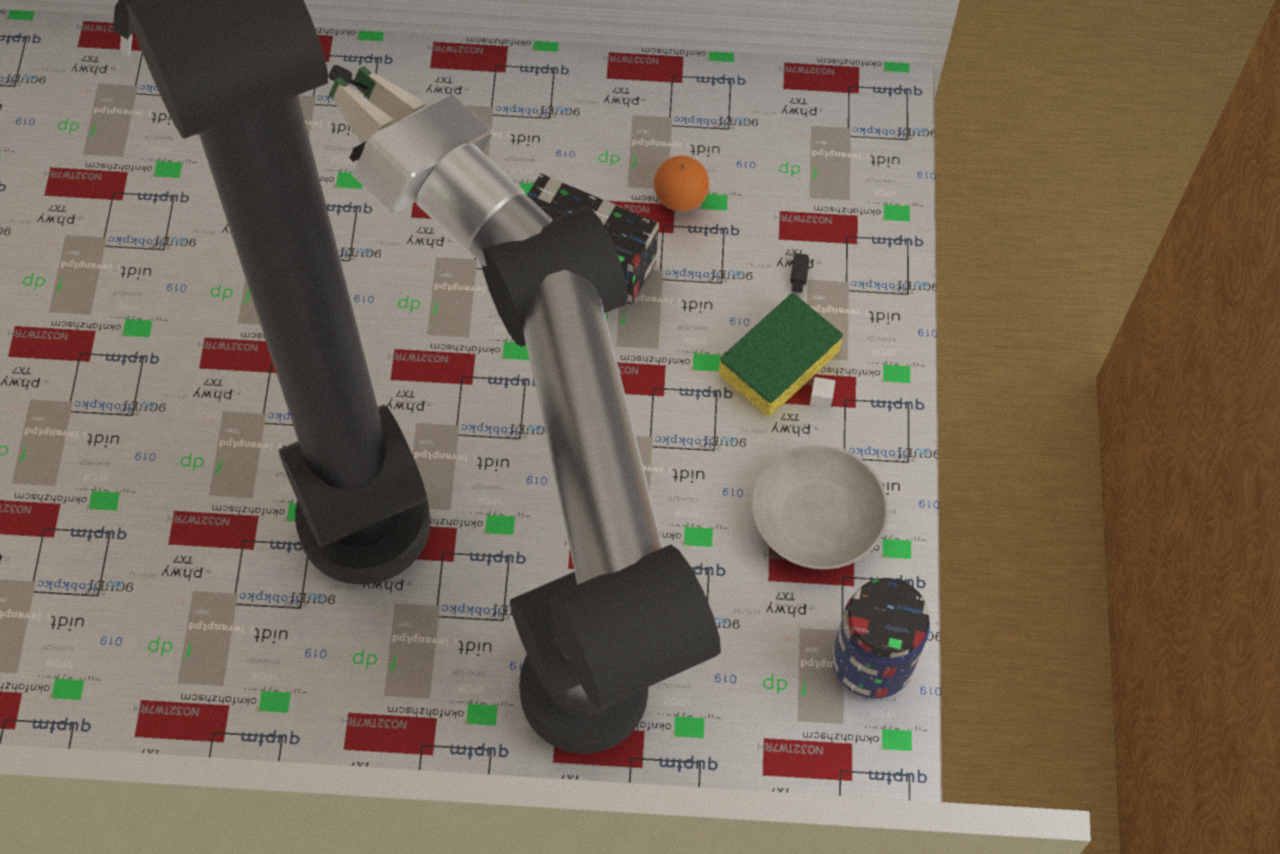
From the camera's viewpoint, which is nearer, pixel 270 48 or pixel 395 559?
pixel 270 48

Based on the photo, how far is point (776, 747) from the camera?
194.2 centimetres

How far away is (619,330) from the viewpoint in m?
2.144

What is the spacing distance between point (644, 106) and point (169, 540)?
71.5 cm

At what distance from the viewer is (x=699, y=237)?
2198mm

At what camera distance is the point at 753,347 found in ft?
6.879

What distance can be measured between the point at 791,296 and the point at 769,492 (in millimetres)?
219

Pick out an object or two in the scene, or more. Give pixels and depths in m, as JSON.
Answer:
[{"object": "jar", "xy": [880, 638], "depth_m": 1.861}, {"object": "key", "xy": [345, 77], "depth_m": 1.846}]

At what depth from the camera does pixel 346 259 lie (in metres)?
2.176

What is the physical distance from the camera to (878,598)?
1.879m

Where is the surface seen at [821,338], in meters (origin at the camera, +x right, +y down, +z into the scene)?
(0.188, -0.092, 2.103)

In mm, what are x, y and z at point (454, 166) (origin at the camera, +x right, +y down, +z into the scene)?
(-164, -230, 1790)

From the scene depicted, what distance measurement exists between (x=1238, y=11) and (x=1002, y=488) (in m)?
0.972

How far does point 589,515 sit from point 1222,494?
3.238ft

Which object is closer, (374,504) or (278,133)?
(278,133)

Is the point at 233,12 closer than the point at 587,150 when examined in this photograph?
Yes

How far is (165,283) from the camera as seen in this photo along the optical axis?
2.158 meters

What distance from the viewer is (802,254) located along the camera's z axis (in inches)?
85.84
